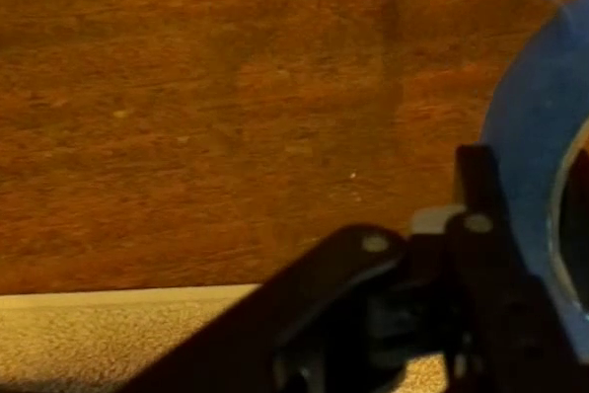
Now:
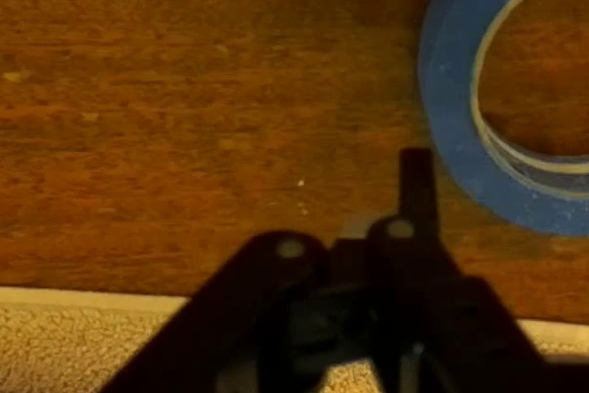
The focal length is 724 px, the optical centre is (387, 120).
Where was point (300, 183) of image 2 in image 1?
[352, 175]
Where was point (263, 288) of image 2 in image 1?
on the gripper
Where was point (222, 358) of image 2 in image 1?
on the gripper
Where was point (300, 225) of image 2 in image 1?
[358, 213]
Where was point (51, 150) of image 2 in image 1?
[154, 170]
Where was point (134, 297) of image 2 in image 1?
[225, 287]
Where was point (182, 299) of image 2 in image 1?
[256, 285]
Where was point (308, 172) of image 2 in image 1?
[359, 164]
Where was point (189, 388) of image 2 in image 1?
on the gripper
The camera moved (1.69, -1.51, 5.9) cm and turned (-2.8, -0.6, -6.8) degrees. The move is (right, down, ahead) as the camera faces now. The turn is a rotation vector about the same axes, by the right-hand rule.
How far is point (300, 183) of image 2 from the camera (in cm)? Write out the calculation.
Match in image 1: (352, 175)
Lens distortion: small
Corrected for the turn = (352, 175) rotated by (2.8, 0.6, 6.8) degrees = (356, 136)
Disparity in x = 356 - 300 = 56 px
Pixels from centre = 356 - 387 = -31 px
Depth = (focal length · move right - pixels from centre · move ahead) / disparity = (724 · 1.69 - (-31) · 5.9) / 56 = (1223.56 - (-182.9)) / 56 = 1406.46 / 56 = 25.1 cm
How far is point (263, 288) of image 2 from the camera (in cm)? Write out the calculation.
Match in image 1: it moves with the camera, so can't triangulate
Depth ≈ 10.7 cm
